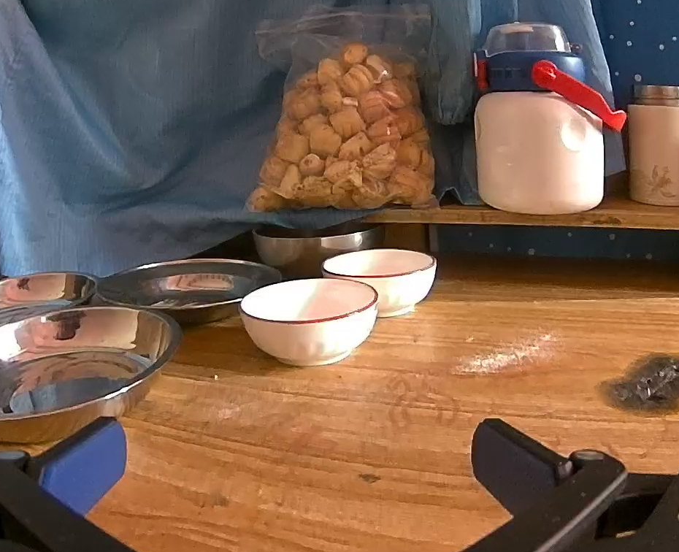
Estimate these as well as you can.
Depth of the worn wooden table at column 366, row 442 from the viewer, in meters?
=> 0.244 m
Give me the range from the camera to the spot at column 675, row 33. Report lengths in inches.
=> 16.8 in
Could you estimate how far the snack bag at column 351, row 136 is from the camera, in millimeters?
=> 453 mm
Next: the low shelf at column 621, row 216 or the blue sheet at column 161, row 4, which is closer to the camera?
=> The low shelf
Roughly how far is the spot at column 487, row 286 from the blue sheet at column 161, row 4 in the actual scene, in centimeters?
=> 42.3 cm
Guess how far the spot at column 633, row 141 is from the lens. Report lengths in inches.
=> 17.1 in
